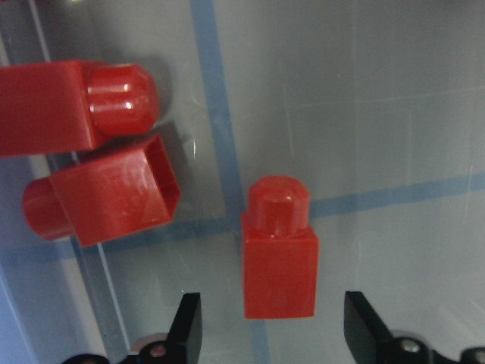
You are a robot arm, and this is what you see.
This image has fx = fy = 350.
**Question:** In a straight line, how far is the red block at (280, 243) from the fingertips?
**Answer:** Estimated at 0.039 m.

